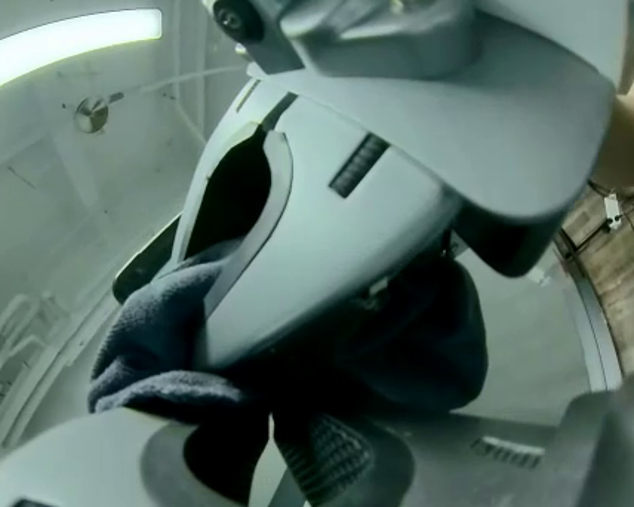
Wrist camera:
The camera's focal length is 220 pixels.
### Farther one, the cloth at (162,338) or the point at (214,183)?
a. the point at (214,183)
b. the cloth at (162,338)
a

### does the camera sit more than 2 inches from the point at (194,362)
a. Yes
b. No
a

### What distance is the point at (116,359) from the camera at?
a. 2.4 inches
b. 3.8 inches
a

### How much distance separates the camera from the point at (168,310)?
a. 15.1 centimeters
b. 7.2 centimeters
b

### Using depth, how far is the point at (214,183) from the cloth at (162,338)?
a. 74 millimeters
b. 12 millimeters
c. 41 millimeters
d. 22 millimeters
a

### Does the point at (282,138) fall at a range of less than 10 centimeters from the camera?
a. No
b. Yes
b

